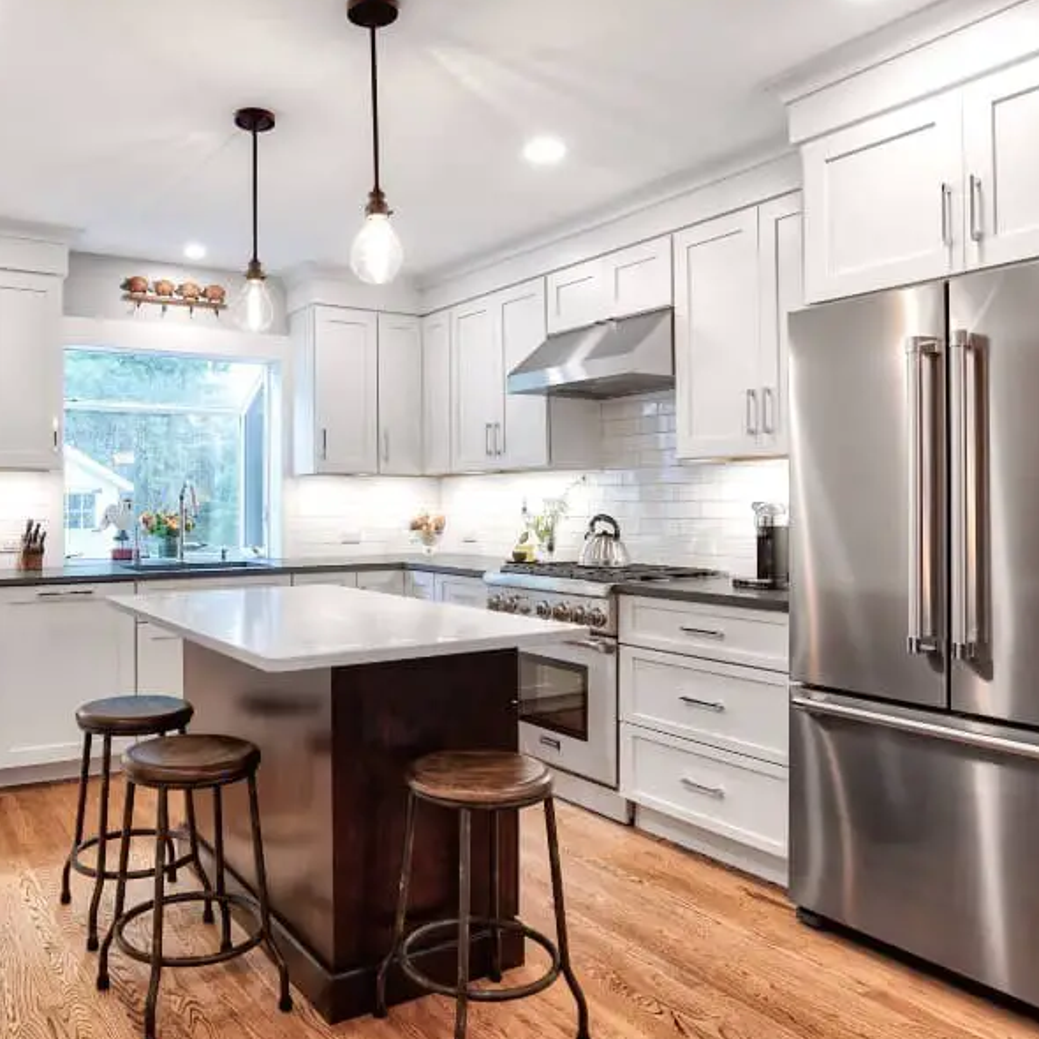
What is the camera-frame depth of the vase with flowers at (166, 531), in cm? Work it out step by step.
Edges: (140, 525), (195, 525)
Actual span across the view: about 29.5 cm
Span in the image = 195 - 140 = 55 px
Focal length: about 990 px
Depth = focal length * actual span / span in the image = 990 * 29.5 / 55 = 531.0 cm
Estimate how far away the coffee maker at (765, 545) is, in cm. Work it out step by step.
Edges: (776, 503), (758, 589)
Actual span across the view: about 33.4 cm
Span in the image = sqrt((776 - 758)^2 + (589 - 503)^2) = 88 px
Depth = focal length * actual span / span in the image = 990 * 33.4 / 88 = 375.8 cm
